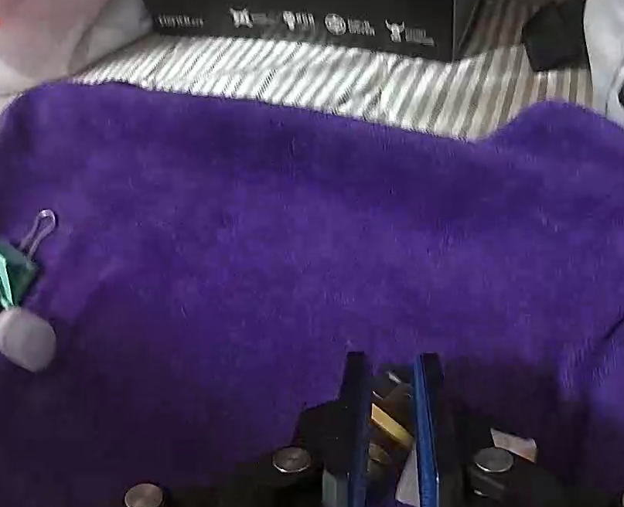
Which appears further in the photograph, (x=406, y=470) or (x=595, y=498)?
(x=406, y=470)

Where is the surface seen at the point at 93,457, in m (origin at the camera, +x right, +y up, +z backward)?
(-0.087, -0.077, -0.159)

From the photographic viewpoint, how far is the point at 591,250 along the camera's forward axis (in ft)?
0.433

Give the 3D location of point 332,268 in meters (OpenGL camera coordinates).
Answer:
(0.008, -0.006, -0.176)

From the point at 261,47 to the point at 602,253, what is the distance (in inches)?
8.94

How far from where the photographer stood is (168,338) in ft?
0.584

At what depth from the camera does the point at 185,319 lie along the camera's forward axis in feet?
0.592

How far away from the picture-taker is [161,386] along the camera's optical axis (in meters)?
0.168

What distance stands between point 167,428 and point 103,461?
0.107 ft

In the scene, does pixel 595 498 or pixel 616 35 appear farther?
pixel 616 35

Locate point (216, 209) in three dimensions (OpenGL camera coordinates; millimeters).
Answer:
(-41, 19, -203)

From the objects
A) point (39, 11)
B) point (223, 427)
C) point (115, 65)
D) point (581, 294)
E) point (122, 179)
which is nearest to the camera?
point (581, 294)

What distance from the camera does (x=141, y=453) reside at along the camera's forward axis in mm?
157

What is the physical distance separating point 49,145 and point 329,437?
23.8 cm

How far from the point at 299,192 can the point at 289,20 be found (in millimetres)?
125

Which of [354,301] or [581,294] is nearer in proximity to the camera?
[581,294]

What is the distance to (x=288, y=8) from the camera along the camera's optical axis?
0.794 feet

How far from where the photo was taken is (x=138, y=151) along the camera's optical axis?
0.725 feet

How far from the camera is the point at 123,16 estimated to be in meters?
0.291

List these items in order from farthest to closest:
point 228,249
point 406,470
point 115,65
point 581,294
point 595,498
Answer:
point 115,65
point 228,249
point 581,294
point 406,470
point 595,498

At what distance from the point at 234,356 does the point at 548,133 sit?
0.137m

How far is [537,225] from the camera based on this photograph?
0.476ft

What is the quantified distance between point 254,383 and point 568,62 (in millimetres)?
218
